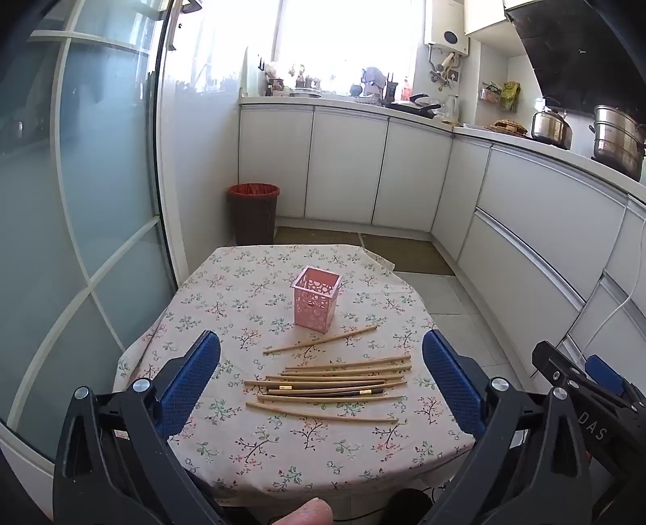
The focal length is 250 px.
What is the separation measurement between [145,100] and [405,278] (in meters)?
1.210

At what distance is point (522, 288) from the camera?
0.683 m

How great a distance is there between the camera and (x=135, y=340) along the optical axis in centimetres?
38.5

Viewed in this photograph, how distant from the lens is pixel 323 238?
1437 millimetres

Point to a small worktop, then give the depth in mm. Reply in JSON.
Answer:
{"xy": [282, 464], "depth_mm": 257}

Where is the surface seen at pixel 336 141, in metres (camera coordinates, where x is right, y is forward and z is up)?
(0.069, 1.220, 0.653)

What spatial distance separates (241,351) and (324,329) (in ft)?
0.553

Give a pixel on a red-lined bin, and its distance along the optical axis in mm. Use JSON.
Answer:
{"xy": [254, 213], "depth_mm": 1142}

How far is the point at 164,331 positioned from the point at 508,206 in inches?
46.31

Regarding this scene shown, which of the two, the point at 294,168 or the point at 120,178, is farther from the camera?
the point at 294,168

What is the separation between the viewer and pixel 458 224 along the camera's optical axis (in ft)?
3.836

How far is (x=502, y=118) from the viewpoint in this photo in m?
1.215

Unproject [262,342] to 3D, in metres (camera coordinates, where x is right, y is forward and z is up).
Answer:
(-0.115, 0.449, -0.149)

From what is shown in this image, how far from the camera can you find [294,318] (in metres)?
0.498

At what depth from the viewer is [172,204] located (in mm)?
502

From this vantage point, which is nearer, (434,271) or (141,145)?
(141,145)

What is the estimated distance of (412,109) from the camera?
1203mm

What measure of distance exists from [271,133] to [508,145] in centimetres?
115.7

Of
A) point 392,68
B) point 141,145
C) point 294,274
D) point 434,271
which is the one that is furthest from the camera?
point 392,68
